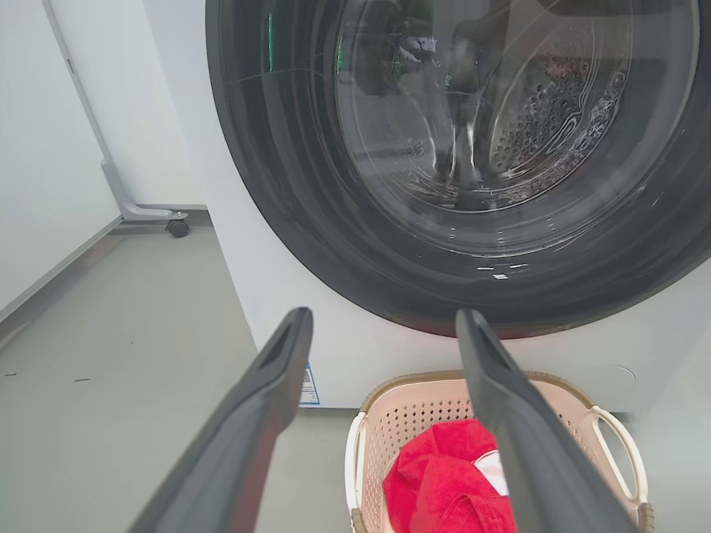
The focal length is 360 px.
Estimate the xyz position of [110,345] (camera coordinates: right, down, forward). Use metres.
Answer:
(-0.469, 0.152, 0.741)

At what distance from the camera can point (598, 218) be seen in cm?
32.9

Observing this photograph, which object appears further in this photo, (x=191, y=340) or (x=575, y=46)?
(x=191, y=340)

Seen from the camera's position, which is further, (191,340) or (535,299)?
(191,340)

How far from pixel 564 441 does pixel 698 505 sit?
59.2 cm

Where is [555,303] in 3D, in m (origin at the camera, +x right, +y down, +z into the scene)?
(0.201, 0.038, 0.350)

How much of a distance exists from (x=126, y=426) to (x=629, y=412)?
76.0cm

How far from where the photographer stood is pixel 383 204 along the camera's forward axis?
38.2cm

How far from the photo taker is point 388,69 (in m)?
0.322

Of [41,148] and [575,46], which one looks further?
[41,148]

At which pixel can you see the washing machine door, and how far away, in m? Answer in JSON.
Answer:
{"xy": [361, 260], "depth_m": 0.368}

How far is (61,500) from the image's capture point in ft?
1.668

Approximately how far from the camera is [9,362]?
28.53 inches

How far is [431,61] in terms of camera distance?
31.7 centimetres

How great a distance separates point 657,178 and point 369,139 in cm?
26.2

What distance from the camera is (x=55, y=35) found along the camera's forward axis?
81.1cm

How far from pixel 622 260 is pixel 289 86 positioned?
1.097 feet

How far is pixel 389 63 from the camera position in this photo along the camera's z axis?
1.045 feet
